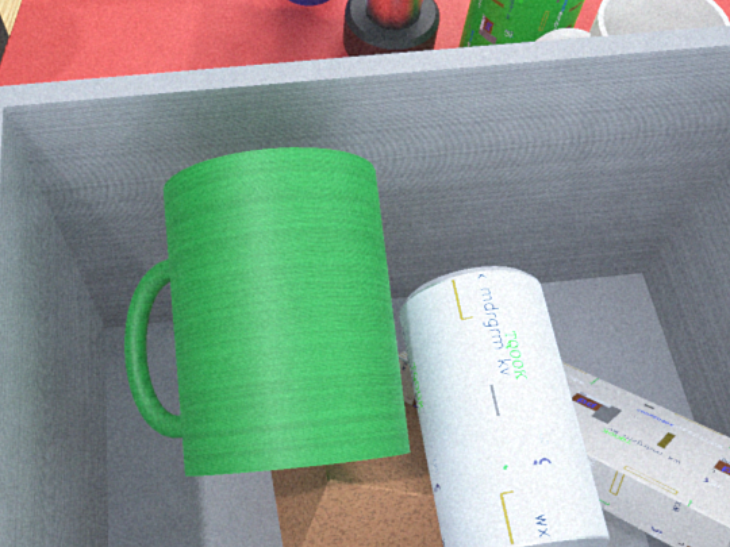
Given the spot at x=552, y=282 and the can seen at x=499, y=424, the farther one from the lens is the spot at x=552, y=282.
The mug seen at x=275, y=315 has a depth from the camera of 29 cm.
Relative to the camera, the spot at x=233, y=396 sits at a depth of 29 cm.
